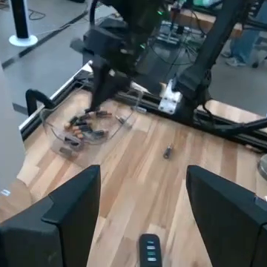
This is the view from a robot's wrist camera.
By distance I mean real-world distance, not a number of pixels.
Between pixel (264, 28) and pixel (255, 56), the distance is 1.8 m.
The estimated depth of pixel (131, 179) from the camera is 0.6 m.
From the lens, pixel (76, 24) is about 3.2 m away.
The camera depth at pixel (255, 56) is 3.2 m.
The vector from pixel (179, 185) to pixel (235, 80) has a length of 2.5 m.
From the camera's viewpoint, the farther of pixel (179, 185) and pixel (264, 28) is pixel (264, 28).
The z-distance from the camera to pixel (235, 80) is 2.7 m.
